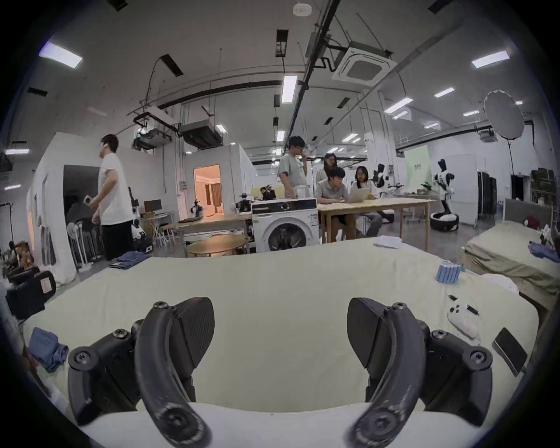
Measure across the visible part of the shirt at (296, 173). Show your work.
Actual span ≈ 43.5 cm
Opposite edges: (279, 160), (306, 181)
Span in pixels = √((306 - 279)² + (181 - 160)²) = 34 px
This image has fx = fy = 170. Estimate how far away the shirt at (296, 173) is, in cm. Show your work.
Depth = focal length · actual span / span in pixels = 170 · 43.5 / 34 = 217.5 cm
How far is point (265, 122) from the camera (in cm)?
784.5
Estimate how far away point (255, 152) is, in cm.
842.9
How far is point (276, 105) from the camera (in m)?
6.367
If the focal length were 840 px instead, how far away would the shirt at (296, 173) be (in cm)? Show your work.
Depth = focal length · actual span / span in pixels = 840 · 43.5 / 34 = 1074.7 cm
